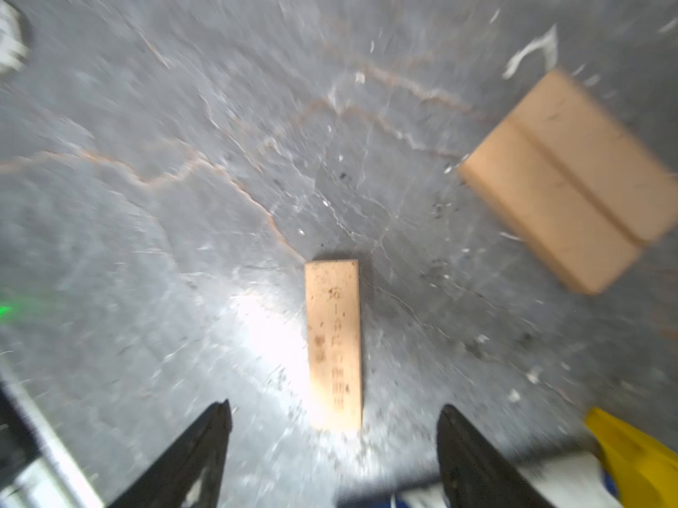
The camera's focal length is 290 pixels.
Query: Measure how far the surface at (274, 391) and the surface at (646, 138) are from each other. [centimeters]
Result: approx. 20.9 centimetres
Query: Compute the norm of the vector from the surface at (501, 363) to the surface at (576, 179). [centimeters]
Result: approx. 8.4 centimetres
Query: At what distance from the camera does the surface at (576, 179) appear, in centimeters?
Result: approx. 11.8 centimetres
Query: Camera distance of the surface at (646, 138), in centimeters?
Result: approx. 12.8 centimetres
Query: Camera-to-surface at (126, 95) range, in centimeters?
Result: approx. 15.5 centimetres
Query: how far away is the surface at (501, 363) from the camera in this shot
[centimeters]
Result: approx. 14.0 centimetres
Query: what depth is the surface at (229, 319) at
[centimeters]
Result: approx. 15.5 centimetres
